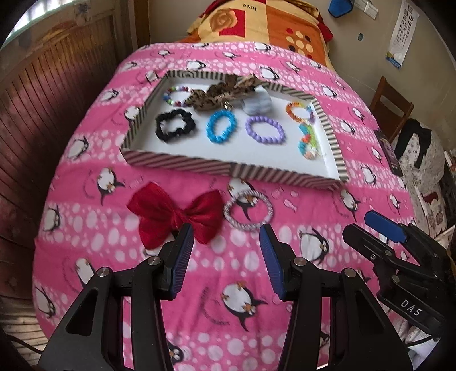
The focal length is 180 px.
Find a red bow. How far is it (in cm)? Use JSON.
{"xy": [160, 217], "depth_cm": 18.0}
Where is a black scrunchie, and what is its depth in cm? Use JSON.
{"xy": [167, 116], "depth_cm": 26.0}
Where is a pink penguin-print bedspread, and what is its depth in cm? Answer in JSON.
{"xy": [87, 228], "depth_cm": 17.3}
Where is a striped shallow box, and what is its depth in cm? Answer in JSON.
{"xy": [138, 157], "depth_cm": 20.5}
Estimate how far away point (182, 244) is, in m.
0.093
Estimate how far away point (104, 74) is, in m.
0.420
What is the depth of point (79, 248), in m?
0.159
